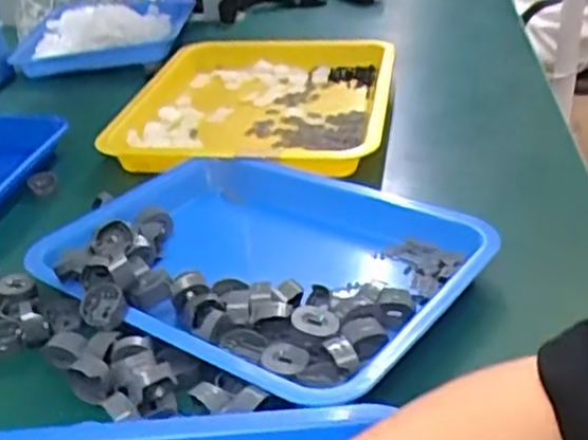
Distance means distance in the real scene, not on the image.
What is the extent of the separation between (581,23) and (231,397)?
1.696 meters

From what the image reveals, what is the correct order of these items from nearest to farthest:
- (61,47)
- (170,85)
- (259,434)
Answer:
1. (259,434)
2. (170,85)
3. (61,47)

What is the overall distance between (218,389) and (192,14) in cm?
92.1

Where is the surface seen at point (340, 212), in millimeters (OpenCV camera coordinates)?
(36, -6, 601)

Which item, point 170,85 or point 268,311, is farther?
point 170,85

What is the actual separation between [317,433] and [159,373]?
89 mm

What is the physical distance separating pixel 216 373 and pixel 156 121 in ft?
1.420

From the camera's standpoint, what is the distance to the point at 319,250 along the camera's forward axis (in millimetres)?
619

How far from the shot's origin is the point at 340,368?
1.423 ft

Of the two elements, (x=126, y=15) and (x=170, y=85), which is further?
(x=126, y=15)

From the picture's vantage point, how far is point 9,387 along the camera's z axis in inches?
18.01

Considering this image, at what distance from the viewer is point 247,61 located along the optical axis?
3.127 ft

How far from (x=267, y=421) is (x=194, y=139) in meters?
0.439

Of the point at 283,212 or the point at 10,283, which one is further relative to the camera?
the point at 283,212

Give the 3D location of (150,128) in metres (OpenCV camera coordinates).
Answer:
(-0.147, -0.094, 0.789)

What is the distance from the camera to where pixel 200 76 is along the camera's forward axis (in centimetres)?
92.1

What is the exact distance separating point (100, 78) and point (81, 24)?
0.542 feet

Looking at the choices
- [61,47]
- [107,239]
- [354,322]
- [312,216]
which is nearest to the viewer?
[354,322]

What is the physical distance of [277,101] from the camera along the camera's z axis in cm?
86.8

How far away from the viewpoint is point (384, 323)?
47.2 centimetres

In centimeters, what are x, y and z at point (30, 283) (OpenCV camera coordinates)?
(-18.7, 4.6, 54.1)

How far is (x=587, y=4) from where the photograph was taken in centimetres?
178.3

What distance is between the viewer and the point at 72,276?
49.6cm
